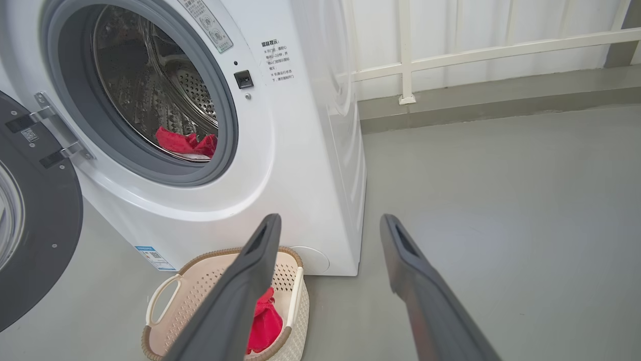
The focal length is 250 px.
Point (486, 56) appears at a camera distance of 41.2in.
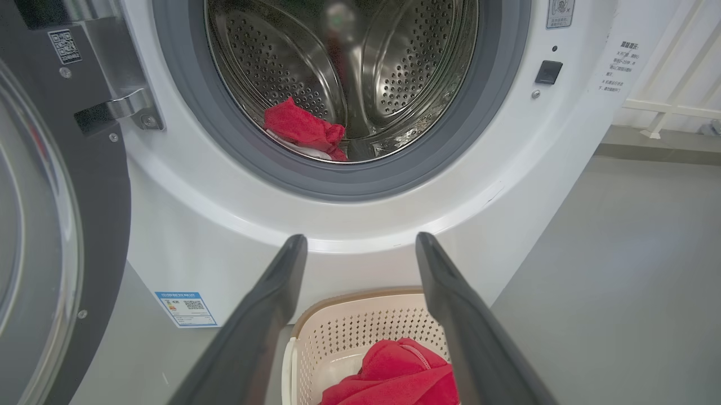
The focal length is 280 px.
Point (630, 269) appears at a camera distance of 26.8in.
